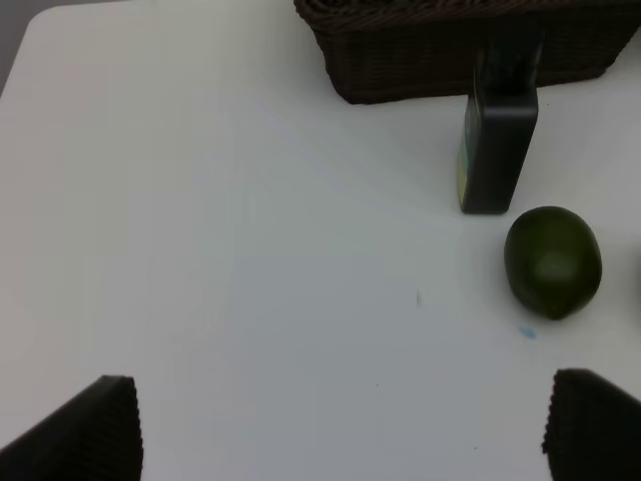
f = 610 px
Reaching the dark brown basket located at <391, 50> means the fingers travel 48 mm right, 30 mm up and 379 mm forward.
Relative to the gripper, the green fruit located at <553, 256> is on the right.
Distance from the claw tips to the dark green bottle located at <502, 114> is estimated at 286 mm.
Along where the gripper points, the separation between its tips and the green fruit located at <553, 256> is 234 mm.
